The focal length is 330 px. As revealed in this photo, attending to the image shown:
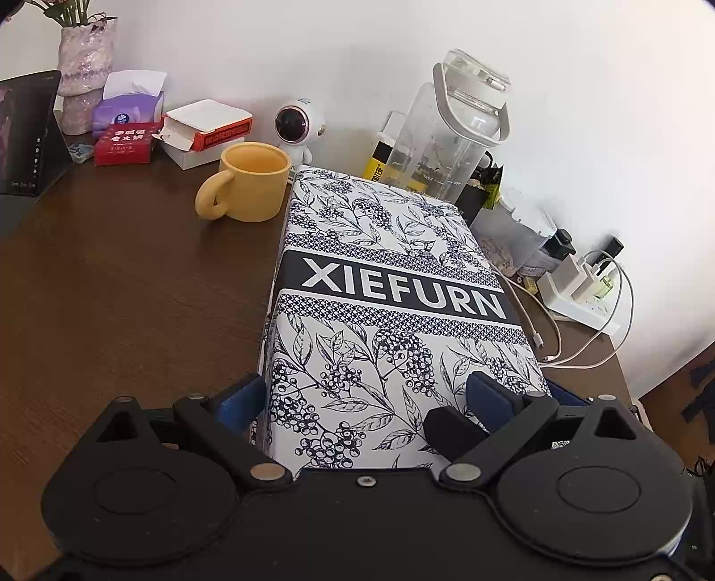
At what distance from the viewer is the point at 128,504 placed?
1.62 inches

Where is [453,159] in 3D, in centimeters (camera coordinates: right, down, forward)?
(10.1, -16.0, 35.7)

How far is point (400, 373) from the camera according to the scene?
0.144 m

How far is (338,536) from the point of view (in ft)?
0.145

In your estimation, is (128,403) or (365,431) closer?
(128,403)

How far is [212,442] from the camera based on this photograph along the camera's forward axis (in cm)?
6.9

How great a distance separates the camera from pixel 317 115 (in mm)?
474

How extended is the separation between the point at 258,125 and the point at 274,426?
1.879ft

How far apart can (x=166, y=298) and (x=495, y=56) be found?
0.569 metres

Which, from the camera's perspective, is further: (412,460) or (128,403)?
(412,460)

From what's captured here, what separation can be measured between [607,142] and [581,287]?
26.1 centimetres

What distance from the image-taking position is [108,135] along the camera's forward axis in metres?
0.394

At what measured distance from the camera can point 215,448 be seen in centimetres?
6.7

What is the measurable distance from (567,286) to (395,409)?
49.4 centimetres

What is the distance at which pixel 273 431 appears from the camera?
11.1 cm

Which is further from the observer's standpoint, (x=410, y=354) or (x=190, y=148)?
(x=190, y=148)

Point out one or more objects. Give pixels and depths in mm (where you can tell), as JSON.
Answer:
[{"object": "dark worktop", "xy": [125, 286], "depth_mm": 282}, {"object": "patterned XIEFURN box", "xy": [393, 304]}]

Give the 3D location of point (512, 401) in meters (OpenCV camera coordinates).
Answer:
(0.050, 0.035, 0.101)
